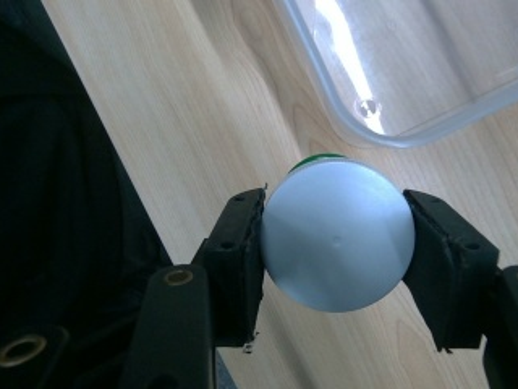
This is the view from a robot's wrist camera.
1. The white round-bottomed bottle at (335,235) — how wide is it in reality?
Around 3.9 centimetres
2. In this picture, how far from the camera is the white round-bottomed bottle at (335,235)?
Around 8.7 centimetres
